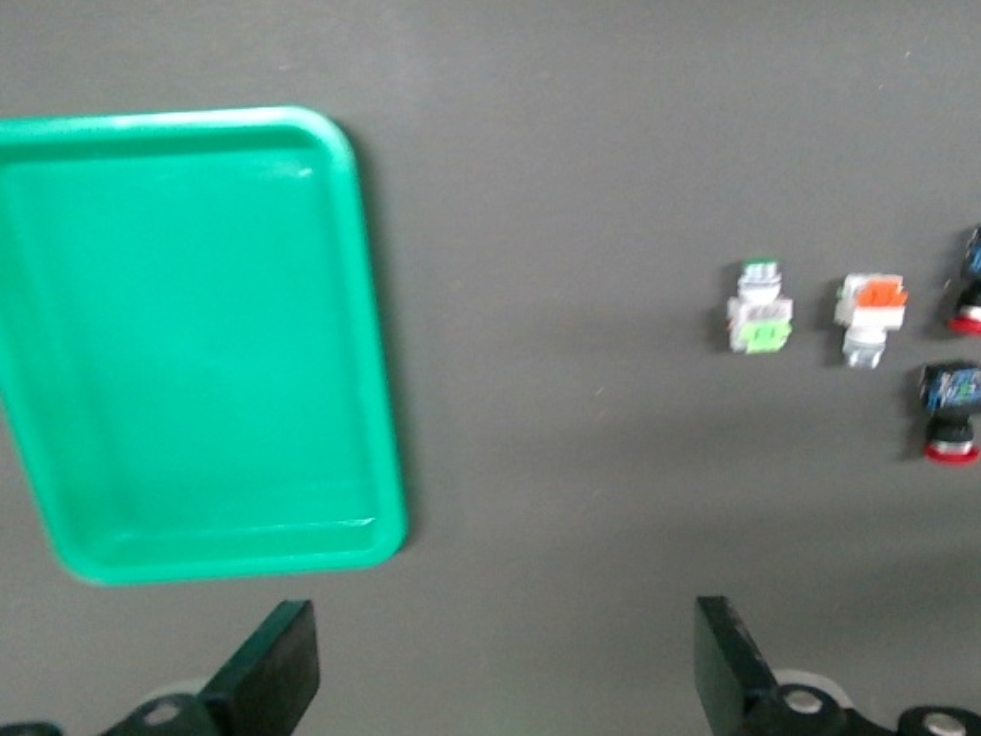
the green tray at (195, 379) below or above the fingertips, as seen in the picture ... above
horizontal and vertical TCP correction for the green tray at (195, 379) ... left by 0.253 m, up by 0.045 m
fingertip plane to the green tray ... 0.326 m
